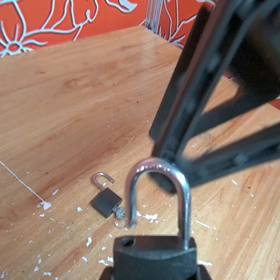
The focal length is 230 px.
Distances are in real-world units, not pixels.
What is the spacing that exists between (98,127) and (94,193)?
0.133 m

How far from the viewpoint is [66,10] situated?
60.3cm

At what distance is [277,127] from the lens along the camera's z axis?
3.14 inches

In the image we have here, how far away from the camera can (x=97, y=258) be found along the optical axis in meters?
0.276

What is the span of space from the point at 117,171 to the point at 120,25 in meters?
0.546

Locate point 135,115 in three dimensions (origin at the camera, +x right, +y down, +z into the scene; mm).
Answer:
(-7, -46, 464)

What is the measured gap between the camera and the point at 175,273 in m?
0.081

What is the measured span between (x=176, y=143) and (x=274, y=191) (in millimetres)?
380

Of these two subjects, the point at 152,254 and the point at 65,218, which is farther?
the point at 65,218

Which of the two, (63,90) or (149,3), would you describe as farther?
(149,3)

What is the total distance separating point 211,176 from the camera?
8.6cm

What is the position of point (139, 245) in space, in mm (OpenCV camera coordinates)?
(0, 38, 86)

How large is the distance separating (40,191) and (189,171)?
29.2cm

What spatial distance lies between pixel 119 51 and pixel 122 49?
0.040ft

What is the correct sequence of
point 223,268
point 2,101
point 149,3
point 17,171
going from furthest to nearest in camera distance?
point 149,3, point 2,101, point 17,171, point 223,268

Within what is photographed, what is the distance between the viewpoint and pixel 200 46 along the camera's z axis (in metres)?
0.076

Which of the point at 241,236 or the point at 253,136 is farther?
the point at 241,236

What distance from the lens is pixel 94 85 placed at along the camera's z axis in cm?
51.2

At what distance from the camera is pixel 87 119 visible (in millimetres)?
435

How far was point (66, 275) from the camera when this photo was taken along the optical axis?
0.260 meters

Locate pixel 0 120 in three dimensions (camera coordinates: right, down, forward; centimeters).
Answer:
(-23.7, -3.1, 40.4)

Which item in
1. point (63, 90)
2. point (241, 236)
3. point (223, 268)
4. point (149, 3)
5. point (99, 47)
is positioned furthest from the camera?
point (149, 3)

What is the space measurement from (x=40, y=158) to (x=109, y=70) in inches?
11.25
